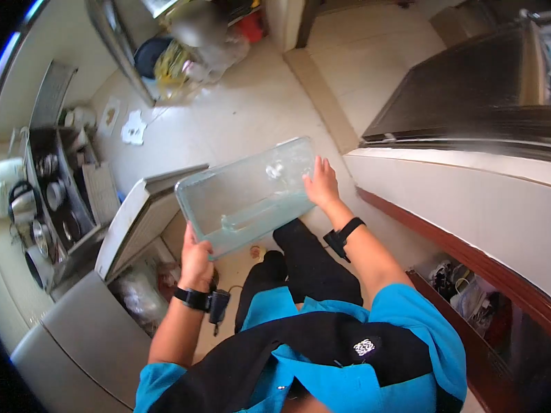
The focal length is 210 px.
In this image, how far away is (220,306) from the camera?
0.373 m

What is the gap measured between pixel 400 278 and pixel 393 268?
0.024 metres

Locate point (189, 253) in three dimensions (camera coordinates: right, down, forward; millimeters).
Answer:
(-175, 96, 399)

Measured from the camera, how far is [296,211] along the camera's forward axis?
0.540 meters

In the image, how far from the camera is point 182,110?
1067 mm

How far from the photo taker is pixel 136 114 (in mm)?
1099

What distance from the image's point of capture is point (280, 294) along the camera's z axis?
49.5cm

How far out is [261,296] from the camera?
519 millimetres

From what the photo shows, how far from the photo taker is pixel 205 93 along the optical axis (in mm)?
1042

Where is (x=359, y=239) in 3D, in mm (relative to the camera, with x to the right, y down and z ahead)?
(167, 67, 396)

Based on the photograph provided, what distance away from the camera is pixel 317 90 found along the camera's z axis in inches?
41.30

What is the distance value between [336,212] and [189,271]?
332 millimetres

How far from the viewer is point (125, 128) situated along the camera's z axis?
113.2cm

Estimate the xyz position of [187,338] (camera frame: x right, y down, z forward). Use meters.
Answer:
(-0.183, 0.265, 0.338)
